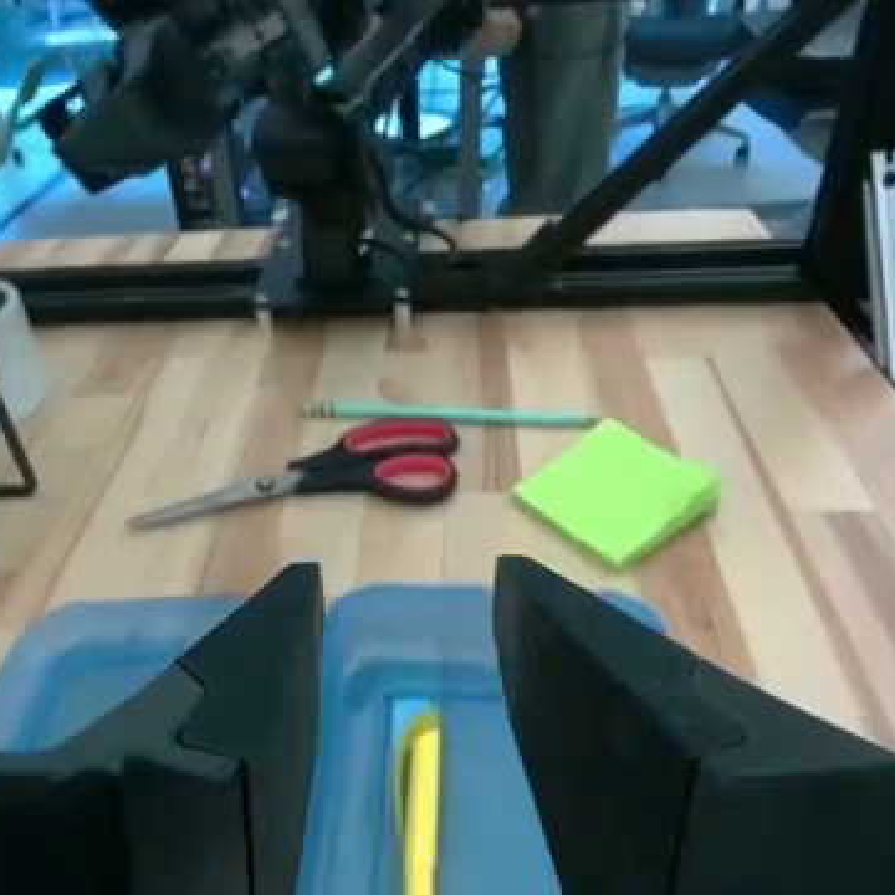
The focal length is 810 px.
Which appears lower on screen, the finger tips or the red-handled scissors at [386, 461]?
the finger tips
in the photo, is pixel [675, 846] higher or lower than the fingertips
lower
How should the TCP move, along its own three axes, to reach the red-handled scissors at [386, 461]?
right: 2.1 cm, down: 10.8 cm and forward: 34.5 cm
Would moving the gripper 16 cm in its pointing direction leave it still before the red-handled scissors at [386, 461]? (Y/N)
Y
